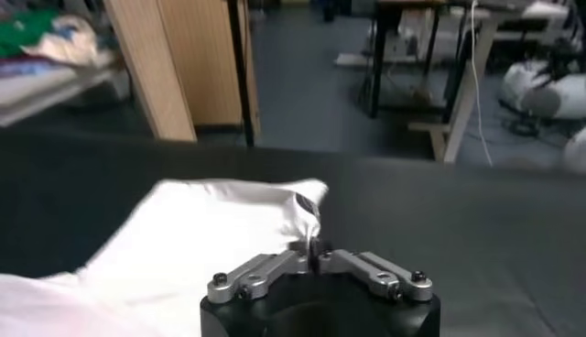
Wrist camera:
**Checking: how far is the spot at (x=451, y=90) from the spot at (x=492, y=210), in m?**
1.889 m

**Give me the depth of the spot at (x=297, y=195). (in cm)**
27.2 cm

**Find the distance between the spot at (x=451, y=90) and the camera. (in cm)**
188.1 cm

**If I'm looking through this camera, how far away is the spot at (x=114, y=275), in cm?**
23.0 cm

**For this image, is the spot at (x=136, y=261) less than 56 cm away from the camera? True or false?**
true

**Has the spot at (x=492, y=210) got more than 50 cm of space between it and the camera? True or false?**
false

